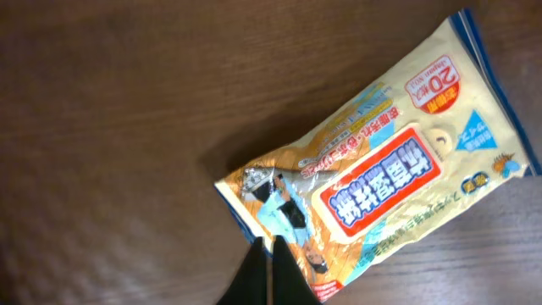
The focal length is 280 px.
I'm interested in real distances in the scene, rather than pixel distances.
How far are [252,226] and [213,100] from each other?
10.7cm

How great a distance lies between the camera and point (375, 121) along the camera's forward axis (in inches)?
7.70

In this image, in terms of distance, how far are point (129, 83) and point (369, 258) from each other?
0.780ft

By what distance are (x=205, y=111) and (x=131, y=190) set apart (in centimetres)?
9.9

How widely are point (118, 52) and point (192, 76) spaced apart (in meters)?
0.063

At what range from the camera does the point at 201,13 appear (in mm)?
213

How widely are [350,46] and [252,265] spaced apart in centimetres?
19.4

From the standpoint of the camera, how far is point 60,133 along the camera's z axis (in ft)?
0.777

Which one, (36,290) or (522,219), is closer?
(522,219)

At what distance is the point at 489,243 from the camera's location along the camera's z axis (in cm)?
24.5

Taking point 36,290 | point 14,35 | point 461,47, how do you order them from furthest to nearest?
point 36,290 → point 14,35 → point 461,47

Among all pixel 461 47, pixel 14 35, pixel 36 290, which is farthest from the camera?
pixel 36 290

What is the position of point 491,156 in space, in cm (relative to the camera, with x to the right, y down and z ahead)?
(16.0, 0.2, 19.8)

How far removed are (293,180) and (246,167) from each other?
0.123ft

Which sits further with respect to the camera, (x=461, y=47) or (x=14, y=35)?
(x=14, y=35)

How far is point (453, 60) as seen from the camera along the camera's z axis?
0.192 m

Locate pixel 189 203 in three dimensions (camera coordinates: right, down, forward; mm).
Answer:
(-74, 45, 247)

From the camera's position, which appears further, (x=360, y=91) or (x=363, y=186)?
(x=360, y=91)

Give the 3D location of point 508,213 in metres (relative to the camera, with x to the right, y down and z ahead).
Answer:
(0.207, 0.053, 0.238)

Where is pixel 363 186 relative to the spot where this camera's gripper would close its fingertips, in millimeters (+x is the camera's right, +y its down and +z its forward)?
(67, -9, 104)

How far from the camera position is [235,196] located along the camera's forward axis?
213 millimetres

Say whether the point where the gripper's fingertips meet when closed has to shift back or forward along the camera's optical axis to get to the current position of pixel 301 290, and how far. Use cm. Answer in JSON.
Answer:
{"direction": "back", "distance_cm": 3.5}

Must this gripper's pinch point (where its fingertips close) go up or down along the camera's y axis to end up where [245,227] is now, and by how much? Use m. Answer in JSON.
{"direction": "down", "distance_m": 0.026}

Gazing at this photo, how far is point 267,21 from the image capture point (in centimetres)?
21.3

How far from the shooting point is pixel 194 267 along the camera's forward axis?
0.852 feet

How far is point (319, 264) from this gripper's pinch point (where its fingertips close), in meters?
0.135

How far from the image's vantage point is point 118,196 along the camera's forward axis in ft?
0.812
